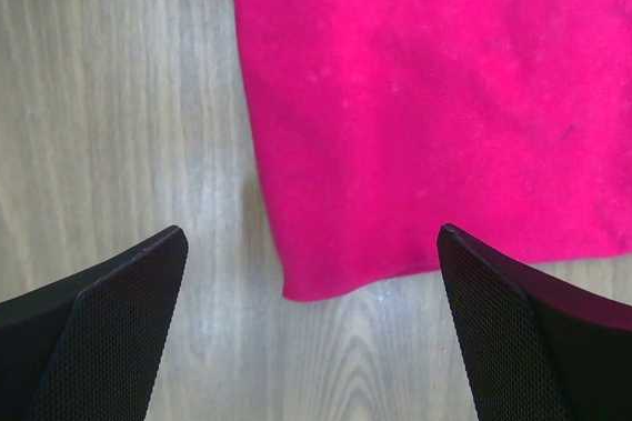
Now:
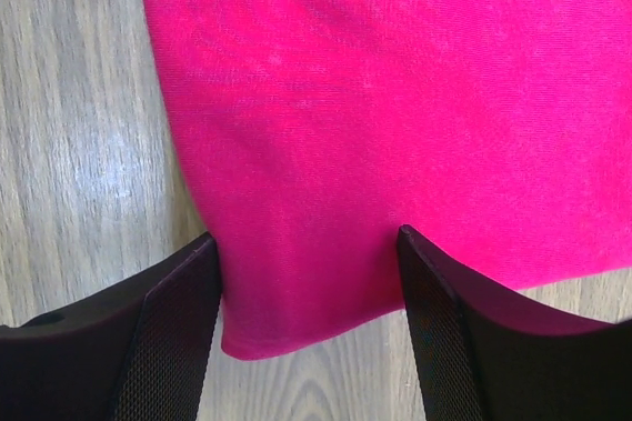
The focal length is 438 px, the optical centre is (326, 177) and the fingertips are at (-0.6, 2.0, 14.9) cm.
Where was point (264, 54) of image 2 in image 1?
[318, 68]
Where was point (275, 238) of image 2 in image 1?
[326, 207]
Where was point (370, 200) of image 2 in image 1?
[401, 180]
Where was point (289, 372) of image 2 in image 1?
[339, 327]
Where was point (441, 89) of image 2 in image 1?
[456, 90]
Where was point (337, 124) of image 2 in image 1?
[372, 119]
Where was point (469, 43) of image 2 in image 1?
[477, 53]
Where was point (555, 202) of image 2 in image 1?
[569, 187]
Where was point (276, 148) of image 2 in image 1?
[324, 136]
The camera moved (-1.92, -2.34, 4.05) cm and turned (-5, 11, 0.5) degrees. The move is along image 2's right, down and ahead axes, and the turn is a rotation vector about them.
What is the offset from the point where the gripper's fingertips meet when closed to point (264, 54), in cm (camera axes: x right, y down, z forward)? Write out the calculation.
In image 1: (318, 68)
Lens distortion: small
Corrected for the turn = (318, 68) rotated by (5, -11, -0.5) degrees = (230, 24)
Parallax in x = 230 - 264 = -34 px
Pixels from centre = 230 - 326 = -96 px
Depth = (focal length * move right - pixels from centre * move ahead) / parallax = (438 * (-1.92) - (-96) * 4.05) / (-34) = (-840.96 - (-388.8)) / (-34) = -452.16 / (-34) = 13.3 cm
Right of the camera = (x - centre x) * depth / focal length = (264 - 326) * 13.3 / 438 = -1.9 cm
Down from the camera = (y - centre y) * depth / focal length = (54 - 177) * 13.3 / 438 = -3.7 cm
From the fingertips = (right, down, depth) - fingertips = (-1.9, -3.7, 13.3) - (-0.6, 2.0, 14.9) = (-1.3, -5.7, -1.6) cm
Would closing now pinch that exact spot? no
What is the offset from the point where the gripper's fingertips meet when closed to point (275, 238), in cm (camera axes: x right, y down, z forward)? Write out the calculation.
In image 1: (326, 207)
Lens distortion: small
Corrected for the turn = (326, 207) rotated by (5, -11, -0.5) degrees = (241, 169)
Parallax in y = 169 - 238 = -69 px
Pixels from centre = 169 - 177 = -8 px
Depth = (focal length * move down - pixels from centre * move ahead) / parallax = (438 * (-2.34) - (-8) * 4.05) / (-69) = (-1024.92 - (-32.4)) / (-69) = -992.52 / (-69) = 14.4 cm
Right of the camera = (x - centre x) * depth / focal length = (275 - 326) * 14.4 / 438 = -1.7 cm
Down from the camera = (y - centre y) * depth / focal length = (238 - 177) * 14.4 / 438 = 2.0 cm
From the fingertips = (right, down, depth) - fingertips = (-1.7, 2.0, 14.4) - (-0.6, 2.0, 14.9) = (-1.1, 0.0, -0.5) cm
Would closing now pinch that exact spot? yes
